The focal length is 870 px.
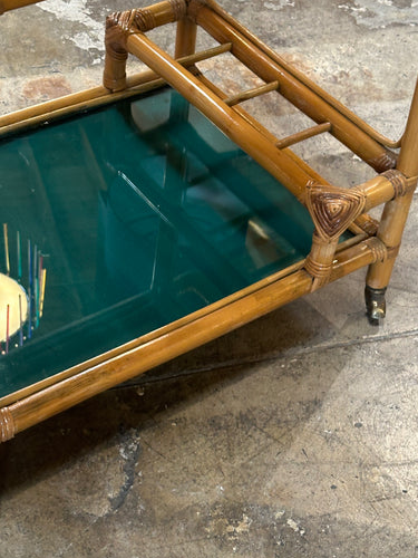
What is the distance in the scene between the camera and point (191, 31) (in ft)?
6.08

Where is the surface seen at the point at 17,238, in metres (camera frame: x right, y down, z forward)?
(-0.34, -0.07, 1.54)

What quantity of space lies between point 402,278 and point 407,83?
711 millimetres

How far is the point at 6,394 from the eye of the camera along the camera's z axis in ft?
4.20

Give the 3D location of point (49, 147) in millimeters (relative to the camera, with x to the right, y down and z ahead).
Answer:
(-311, -256, 1709)

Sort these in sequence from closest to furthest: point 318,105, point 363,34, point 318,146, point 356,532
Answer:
point 356,532 < point 318,105 < point 318,146 < point 363,34

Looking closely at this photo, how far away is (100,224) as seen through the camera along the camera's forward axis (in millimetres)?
1595

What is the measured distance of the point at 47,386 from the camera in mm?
1244

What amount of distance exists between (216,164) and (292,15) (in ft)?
2.93

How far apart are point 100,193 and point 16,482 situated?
57 centimetres

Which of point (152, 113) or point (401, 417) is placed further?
point (152, 113)

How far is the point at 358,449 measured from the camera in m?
1.45

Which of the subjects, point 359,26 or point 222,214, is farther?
point 359,26

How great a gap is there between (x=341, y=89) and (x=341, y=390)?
96 centimetres

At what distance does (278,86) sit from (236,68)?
60 centimetres

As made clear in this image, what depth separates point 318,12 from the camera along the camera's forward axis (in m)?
2.48

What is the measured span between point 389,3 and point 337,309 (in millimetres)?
1256

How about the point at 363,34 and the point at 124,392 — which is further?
the point at 363,34

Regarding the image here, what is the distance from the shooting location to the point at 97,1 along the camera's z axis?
2.42 metres

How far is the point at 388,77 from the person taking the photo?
2.27 m

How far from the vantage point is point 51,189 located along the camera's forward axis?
1.64 m

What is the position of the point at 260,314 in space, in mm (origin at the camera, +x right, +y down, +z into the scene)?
(83, 57, 1419)

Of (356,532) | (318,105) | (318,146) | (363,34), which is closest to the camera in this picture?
(356,532)
